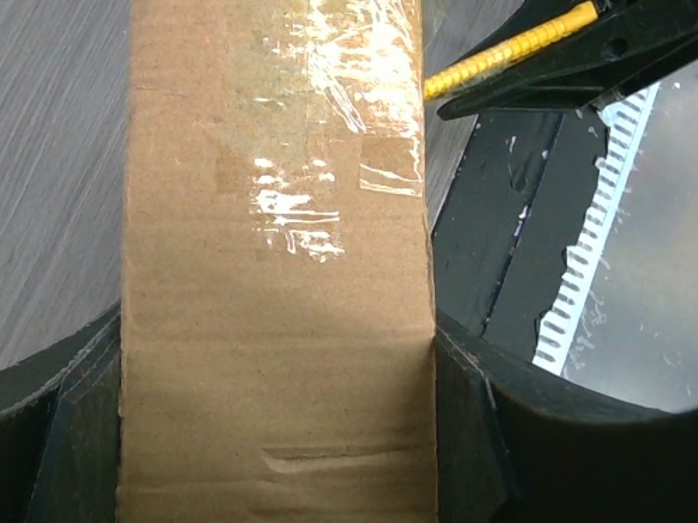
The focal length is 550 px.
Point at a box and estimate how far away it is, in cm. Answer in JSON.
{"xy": [279, 433], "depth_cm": 10.1}
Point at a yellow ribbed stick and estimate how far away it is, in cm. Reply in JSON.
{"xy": [491, 61], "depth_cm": 24.9}
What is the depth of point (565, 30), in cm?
24.0
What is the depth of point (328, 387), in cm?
10.3
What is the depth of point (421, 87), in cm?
11.4
